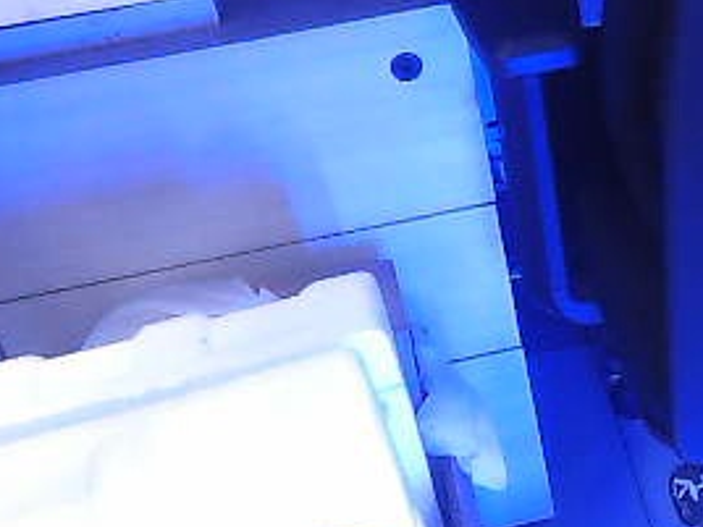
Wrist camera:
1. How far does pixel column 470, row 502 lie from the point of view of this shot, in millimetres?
~959 millimetres.
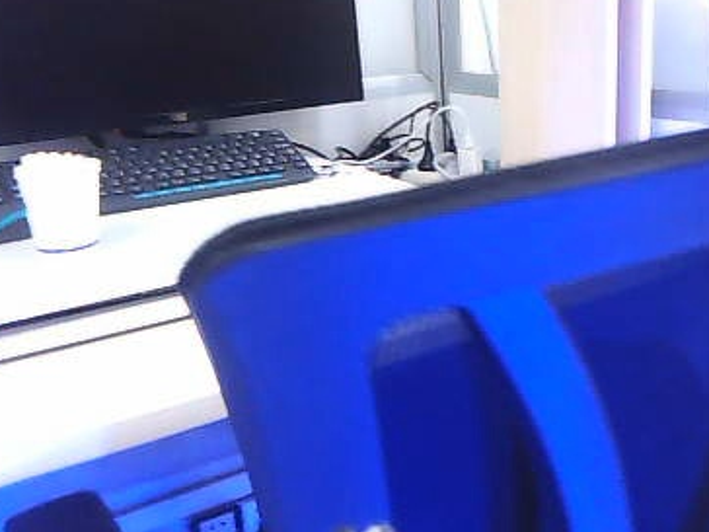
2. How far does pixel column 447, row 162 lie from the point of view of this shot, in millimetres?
~1421 millimetres.
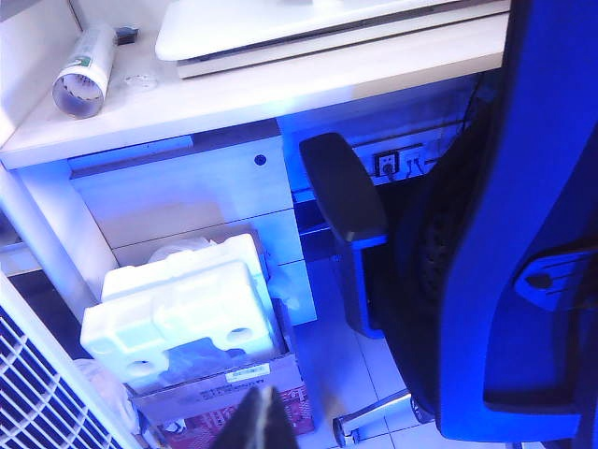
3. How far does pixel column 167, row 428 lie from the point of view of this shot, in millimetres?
~873 millimetres.
